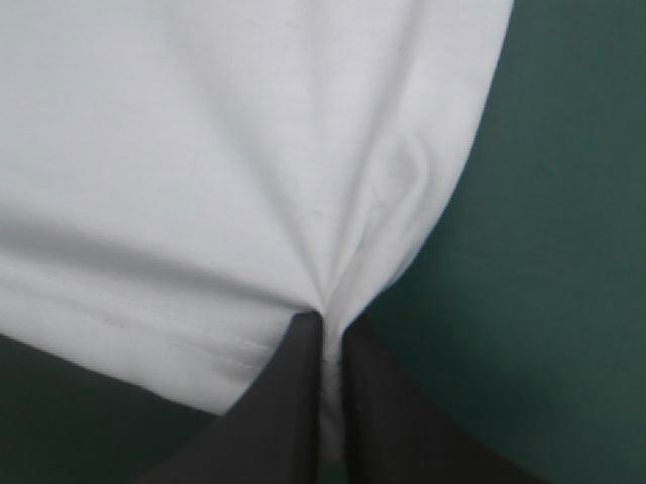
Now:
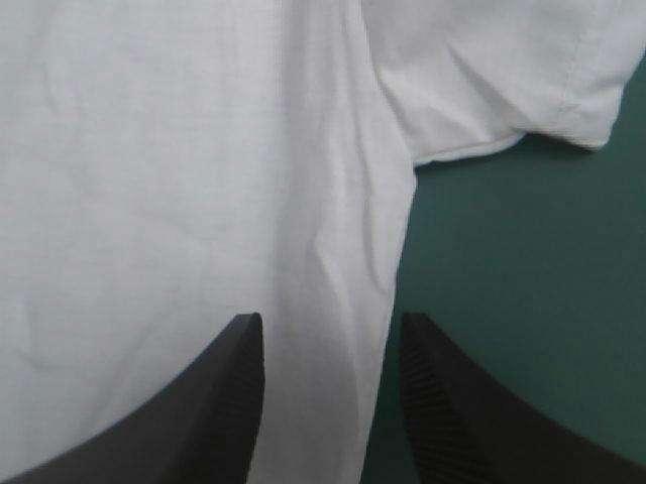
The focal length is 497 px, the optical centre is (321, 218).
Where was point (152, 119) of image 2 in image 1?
out of view
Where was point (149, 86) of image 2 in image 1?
out of view
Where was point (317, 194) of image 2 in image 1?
out of view
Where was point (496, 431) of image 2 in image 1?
on the gripper
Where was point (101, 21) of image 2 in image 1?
out of view
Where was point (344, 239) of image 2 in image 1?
out of view
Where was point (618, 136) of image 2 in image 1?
out of view
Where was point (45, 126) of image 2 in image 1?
out of view
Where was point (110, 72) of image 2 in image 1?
out of view
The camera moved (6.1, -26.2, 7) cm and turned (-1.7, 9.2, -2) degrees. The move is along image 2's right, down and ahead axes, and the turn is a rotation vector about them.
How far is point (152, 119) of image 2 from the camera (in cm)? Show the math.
In image 1: out of view, so can't triangulate
Estimated depth ~ 17.1 cm
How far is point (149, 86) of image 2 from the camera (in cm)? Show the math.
In image 1: out of view, so can't triangulate
Estimated depth ~ 17.3 cm
